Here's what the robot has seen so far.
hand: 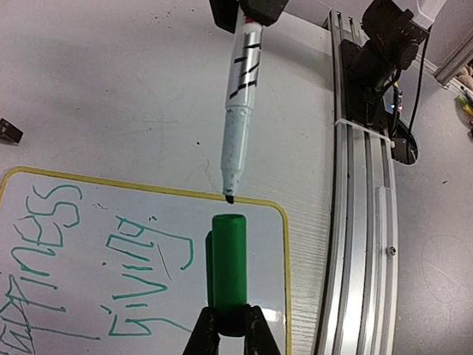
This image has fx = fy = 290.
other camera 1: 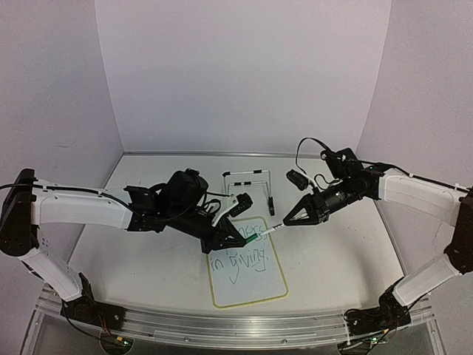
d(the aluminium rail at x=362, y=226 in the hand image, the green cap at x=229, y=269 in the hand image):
0.266 meters
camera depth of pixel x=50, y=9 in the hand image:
0.355 meters
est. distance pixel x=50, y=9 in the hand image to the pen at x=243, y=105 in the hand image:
0.474 meters
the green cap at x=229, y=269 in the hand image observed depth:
0.089 meters
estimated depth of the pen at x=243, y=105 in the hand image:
0.095 meters
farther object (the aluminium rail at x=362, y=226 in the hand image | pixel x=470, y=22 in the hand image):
pixel x=470, y=22 in the hand image
